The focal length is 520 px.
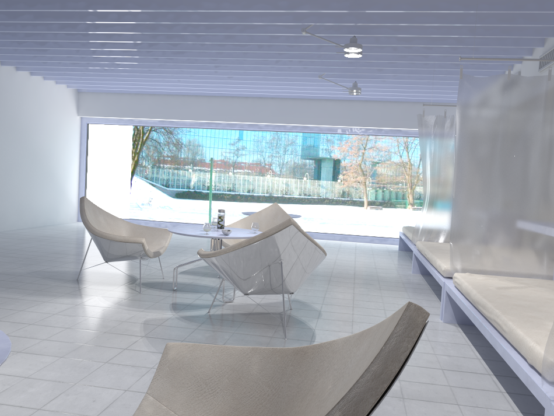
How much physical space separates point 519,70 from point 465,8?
2.04 m

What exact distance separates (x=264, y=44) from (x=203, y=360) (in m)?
4.94

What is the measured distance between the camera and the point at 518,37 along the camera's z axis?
15.9ft

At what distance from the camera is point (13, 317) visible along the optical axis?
11.1 ft

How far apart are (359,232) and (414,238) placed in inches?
181

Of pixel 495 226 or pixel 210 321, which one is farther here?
pixel 495 226

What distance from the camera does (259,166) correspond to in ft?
36.1

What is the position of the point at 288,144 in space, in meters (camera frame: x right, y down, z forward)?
(0.25, -1.33, 10.89)

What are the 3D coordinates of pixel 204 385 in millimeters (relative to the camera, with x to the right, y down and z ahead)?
(-208, 513, 1486)

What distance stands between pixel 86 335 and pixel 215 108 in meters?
6.69

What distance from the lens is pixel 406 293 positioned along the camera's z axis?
4.91m

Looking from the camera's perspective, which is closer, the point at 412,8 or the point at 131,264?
the point at 412,8

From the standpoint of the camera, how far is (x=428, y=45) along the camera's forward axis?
209 inches

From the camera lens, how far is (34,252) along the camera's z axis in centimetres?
599

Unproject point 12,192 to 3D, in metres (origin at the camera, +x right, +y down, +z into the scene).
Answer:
(-4.11, -0.24, 8.00)

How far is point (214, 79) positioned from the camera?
307 inches

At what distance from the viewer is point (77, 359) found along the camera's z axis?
269 cm

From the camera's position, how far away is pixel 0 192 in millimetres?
7733

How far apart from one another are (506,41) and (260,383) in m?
4.89

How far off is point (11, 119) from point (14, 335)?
589 cm

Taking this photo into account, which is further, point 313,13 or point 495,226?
point 313,13

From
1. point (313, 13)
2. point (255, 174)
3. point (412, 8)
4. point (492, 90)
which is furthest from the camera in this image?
point (255, 174)

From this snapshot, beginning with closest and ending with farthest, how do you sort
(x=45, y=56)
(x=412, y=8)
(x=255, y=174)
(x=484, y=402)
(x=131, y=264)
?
(x=484, y=402), (x=412, y=8), (x=131, y=264), (x=45, y=56), (x=255, y=174)
